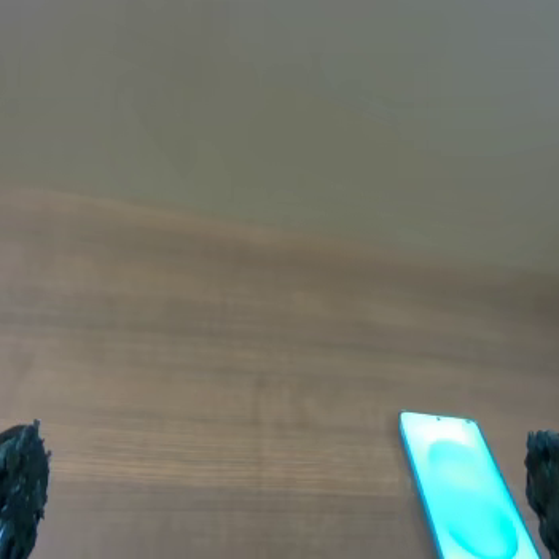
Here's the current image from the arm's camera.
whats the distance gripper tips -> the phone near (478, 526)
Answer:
0.30 m
